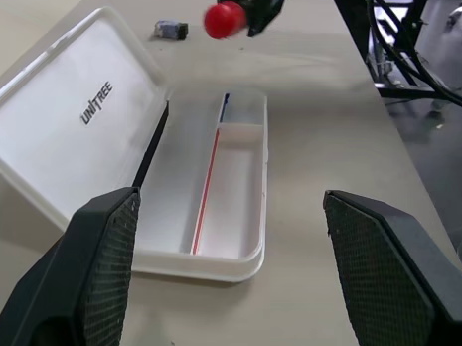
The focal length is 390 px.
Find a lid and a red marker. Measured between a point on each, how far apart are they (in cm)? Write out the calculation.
Lid: pixel (66, 131), depth ≈ 22.4 cm
Red marker: pixel (225, 17), depth ≈ 22.7 cm
Gap in the image plane ≈ 11.3 cm
Depth gap = 22.7 − 22.4 = 0.3 cm
Total distance = √(gap in the image plane² + depth gap²) = √(11.3² + 0.3²) = 11.3 cm
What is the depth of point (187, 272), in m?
0.196
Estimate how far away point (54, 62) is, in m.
0.231
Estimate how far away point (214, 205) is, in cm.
24.5
